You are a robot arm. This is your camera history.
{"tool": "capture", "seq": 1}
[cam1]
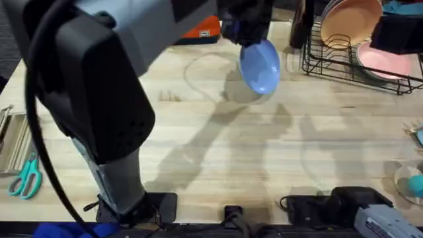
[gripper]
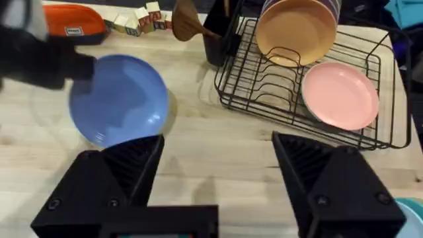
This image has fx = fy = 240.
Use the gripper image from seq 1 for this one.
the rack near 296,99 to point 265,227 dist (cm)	30
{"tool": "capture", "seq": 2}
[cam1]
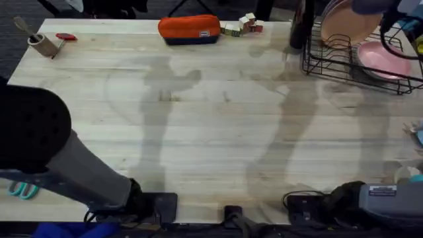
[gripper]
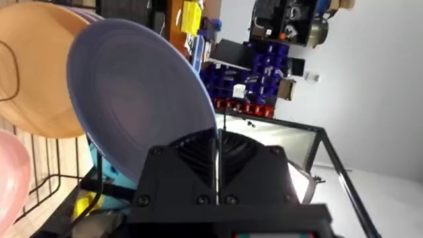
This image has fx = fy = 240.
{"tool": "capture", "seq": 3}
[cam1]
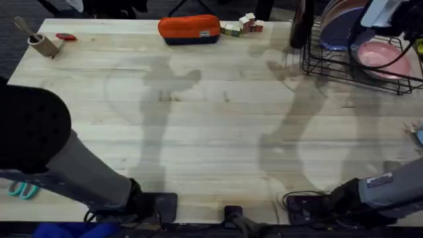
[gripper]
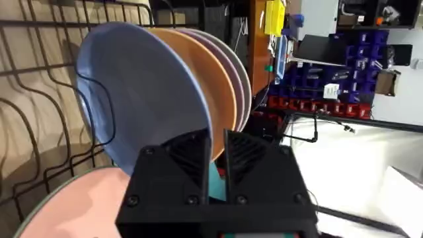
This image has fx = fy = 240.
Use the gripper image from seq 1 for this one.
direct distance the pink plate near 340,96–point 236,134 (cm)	27
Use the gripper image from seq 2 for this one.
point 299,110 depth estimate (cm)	416
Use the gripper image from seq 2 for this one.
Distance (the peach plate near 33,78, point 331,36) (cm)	408
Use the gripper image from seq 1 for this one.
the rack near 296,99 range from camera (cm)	59
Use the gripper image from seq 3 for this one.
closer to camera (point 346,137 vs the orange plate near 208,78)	orange plate near 208,78
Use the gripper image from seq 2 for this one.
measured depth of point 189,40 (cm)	168
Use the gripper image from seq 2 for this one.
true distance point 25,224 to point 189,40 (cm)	145
